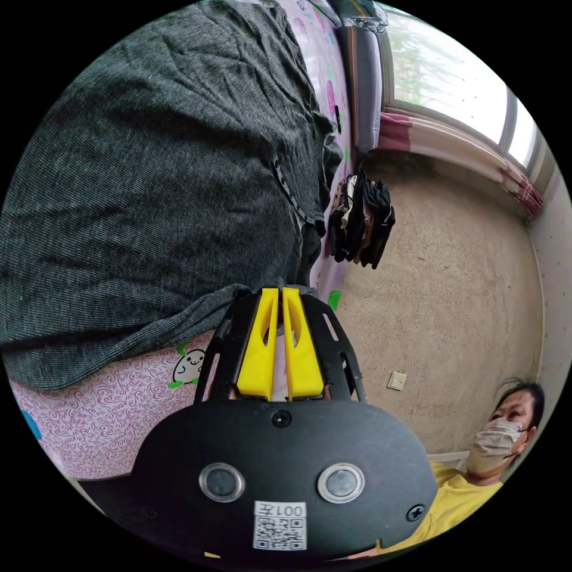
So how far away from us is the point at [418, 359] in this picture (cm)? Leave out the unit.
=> 78.4
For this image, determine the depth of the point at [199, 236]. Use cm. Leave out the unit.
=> 13.2
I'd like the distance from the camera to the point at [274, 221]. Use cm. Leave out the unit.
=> 24.4
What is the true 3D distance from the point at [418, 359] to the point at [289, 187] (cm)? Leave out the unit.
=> 111.3
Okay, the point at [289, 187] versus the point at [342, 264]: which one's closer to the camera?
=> point at [289, 187]
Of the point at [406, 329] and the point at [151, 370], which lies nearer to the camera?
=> point at [151, 370]
